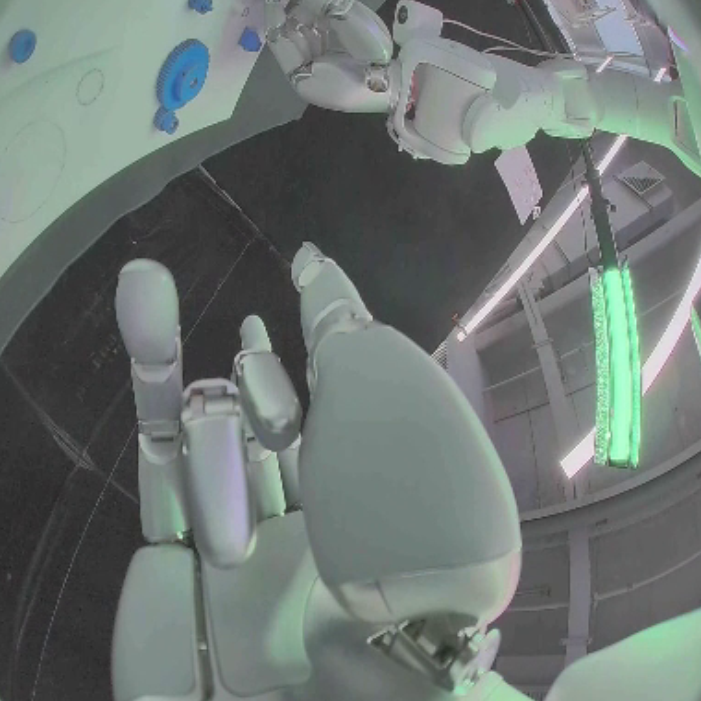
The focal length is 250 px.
- the surface at (449, 172) vs the surface at (220, 196) nearer camera: The surface at (220, 196).
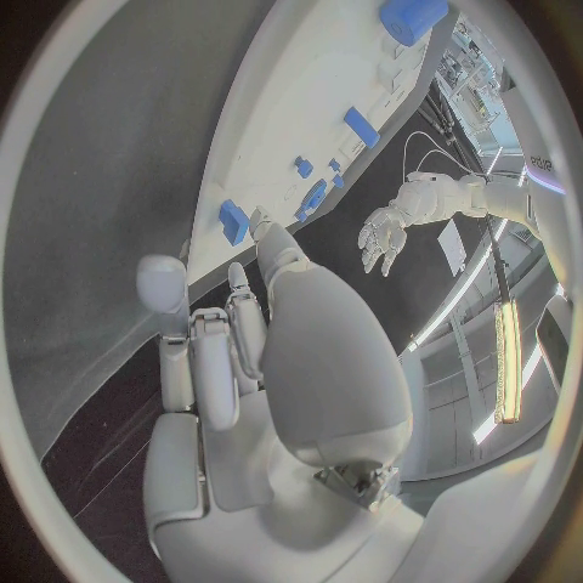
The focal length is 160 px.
- the surface at (321, 124) vs the surface at (187, 254) nearer camera: The surface at (321, 124).
